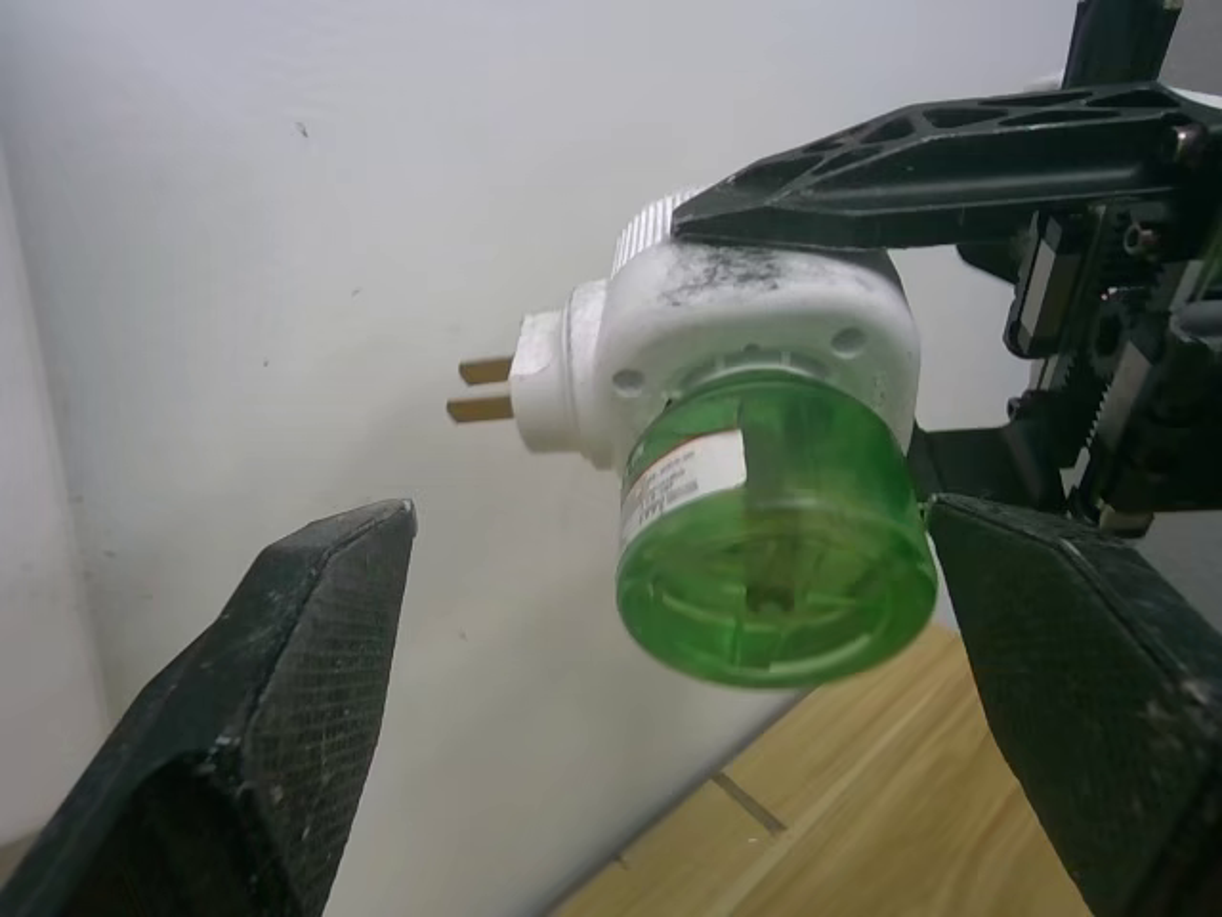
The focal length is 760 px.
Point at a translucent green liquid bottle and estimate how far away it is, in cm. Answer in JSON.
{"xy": [778, 564], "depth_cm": 9.7}
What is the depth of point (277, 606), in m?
0.067
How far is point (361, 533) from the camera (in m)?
0.083
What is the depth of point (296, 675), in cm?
6.5
